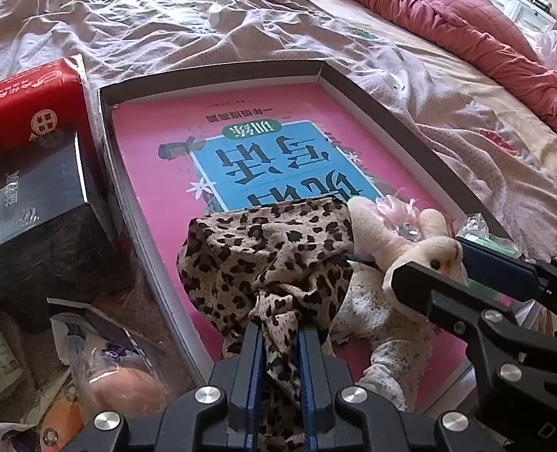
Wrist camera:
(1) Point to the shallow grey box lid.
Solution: (395, 130)
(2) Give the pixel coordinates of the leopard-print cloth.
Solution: (272, 258)
